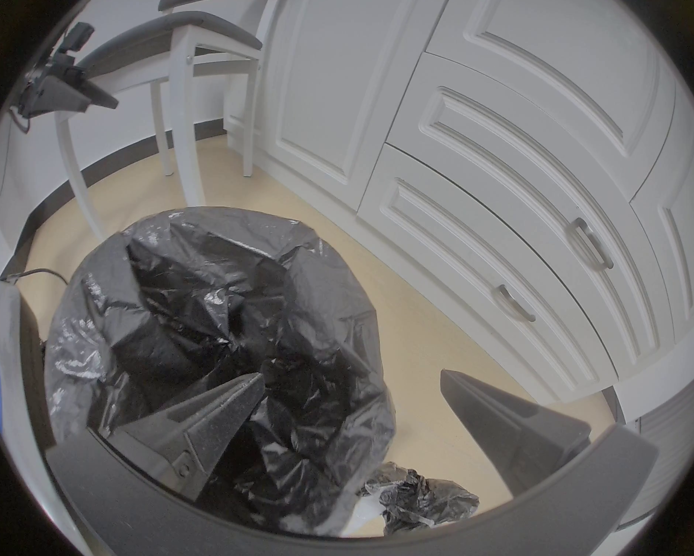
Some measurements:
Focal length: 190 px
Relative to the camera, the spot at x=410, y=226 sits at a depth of 38.4 centimeters.
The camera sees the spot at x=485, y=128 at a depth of 20.3 centimeters.
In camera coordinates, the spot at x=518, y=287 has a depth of 28.7 centimeters.
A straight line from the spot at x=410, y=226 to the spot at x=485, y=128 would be 22.9 centimeters long.
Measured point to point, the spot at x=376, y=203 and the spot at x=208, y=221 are 35.8 centimeters apart.
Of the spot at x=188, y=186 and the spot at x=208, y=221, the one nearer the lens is the spot at x=208, y=221.
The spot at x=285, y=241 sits 11.3 centimeters from the camera.
